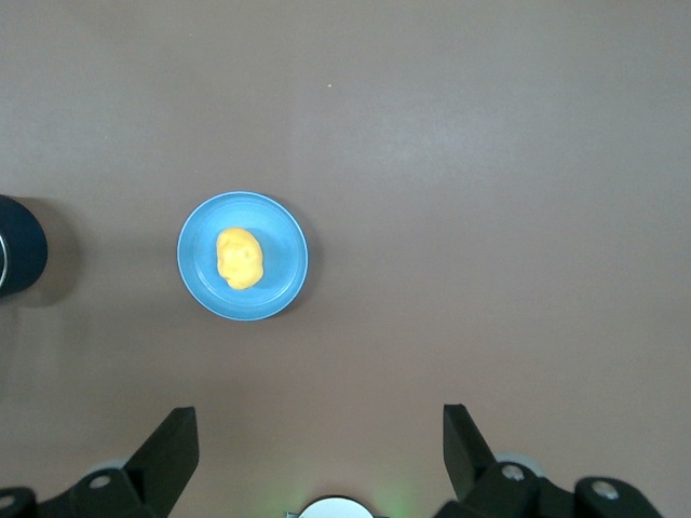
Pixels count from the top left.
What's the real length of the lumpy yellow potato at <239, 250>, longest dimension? About 9.0 centimetres.
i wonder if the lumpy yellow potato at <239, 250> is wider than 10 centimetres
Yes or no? No.
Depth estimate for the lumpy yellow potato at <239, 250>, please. About 59.3 centimetres.
